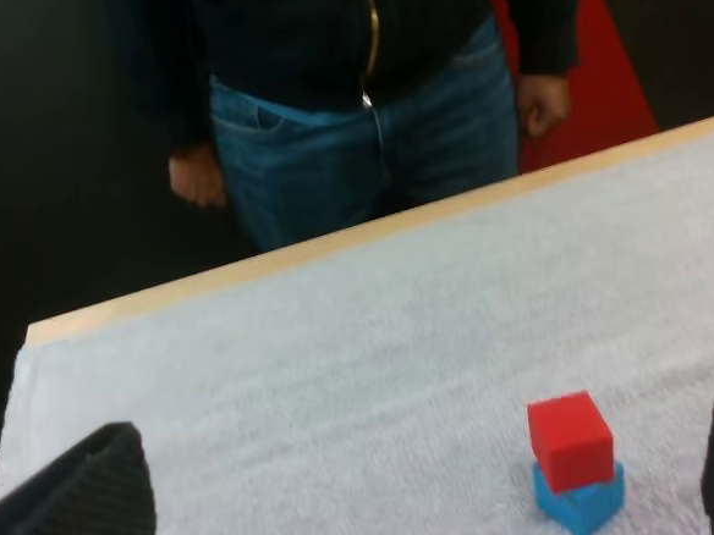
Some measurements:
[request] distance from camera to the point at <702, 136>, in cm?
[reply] 78.4 centimeters
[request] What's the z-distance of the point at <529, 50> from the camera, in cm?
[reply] 90.8 centimeters
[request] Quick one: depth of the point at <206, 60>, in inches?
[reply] 33.6 inches
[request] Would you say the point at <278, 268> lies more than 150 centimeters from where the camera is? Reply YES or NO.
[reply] NO
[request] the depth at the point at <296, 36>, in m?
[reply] 0.742 meters
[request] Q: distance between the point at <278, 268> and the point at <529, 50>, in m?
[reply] 0.419 meters
